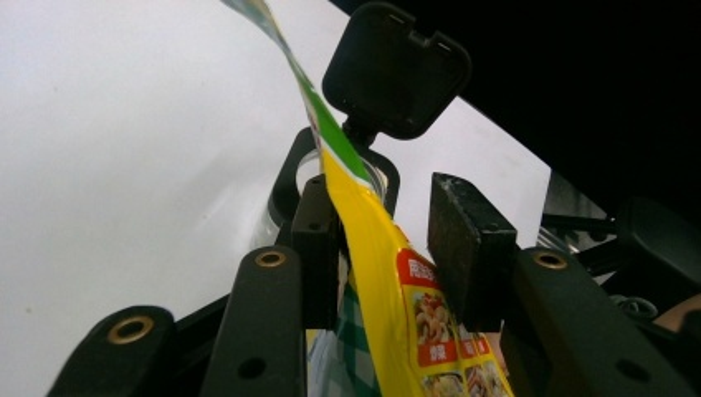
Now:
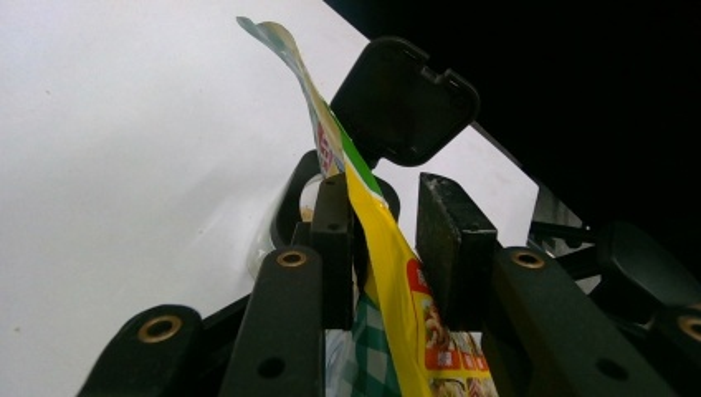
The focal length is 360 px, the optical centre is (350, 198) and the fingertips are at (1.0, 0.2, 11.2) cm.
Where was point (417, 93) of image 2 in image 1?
[407, 59]
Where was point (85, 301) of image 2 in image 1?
[93, 284]
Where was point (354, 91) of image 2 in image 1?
[345, 63]
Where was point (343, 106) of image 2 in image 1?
[335, 80]
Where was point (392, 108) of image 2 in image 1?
[384, 77]
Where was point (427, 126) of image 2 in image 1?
[421, 94]
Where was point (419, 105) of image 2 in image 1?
[410, 72]
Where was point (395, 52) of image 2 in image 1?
[382, 17]
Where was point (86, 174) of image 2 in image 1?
[92, 165]
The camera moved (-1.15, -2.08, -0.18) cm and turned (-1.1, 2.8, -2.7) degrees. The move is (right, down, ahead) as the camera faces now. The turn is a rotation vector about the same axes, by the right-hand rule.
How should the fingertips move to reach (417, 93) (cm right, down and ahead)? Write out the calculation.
Same point in image 1: (407, 59)
Lens distortion: small
Without the rotation = (407, 59) rotated by (1.1, -2.8, 2.7) degrees = (396, 54)
Shift in y = 54 - 93 = -39 px
Pixels from centre = 54 - 198 = -144 px
Depth = (focal length * move down - pixels from centre * move ahead) / shift = (360 * (-2.08) - (-144) * (-0.18)) / (-39) = (-748.8 - 25.92) / (-39) = -774.72 / (-39) = 19.9 cm
Right of the camera = (x - centre x) * depth / focal length = (417 - 350) * 19.9 / 360 = 3.7 cm
Down from the camera = (y - centre y) * depth / focal length = (93 - 198) * 19.9 / 360 = -5.8 cm
From the fingertips = (right, down, depth) - fingertips = (3.7, -5.8, 19.9) - (1.0, 0.2, 11.2) = (2.7, -6.0, 8.7) cm
If I closed now, would that point be between the fingertips? no
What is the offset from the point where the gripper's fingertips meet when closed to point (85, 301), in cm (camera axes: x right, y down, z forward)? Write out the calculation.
Same point in image 1: (93, 284)
Lens distortion: small
Without the rotation = (93, 284) rotated by (1.1, -2.8, 2.7) degrees = (63, 267)
Shift in y = 267 - 301 = -34 px
Pixels from centre = 267 - 198 = 69 px
Depth = (focal length * move down - pixels from centre * move ahead) / shift = (360 * (-2.08) - 69 * (-0.18)) / (-34) = (-748.8 - (-12.42)) / (-34) = -736.38 / (-34) = 21.7 cm
Right of the camera ≈ -16.2 cm
Down from the camera ≈ 6.3 cm
From the fingertips = (right, down, depth) - fingertips = (-16.2, 6.3, 21.7) - (1.0, 0.2, 11.2) = (-17.2, 6.1, 10.5) cm
If I closed now, would that point be between the fingertips? no
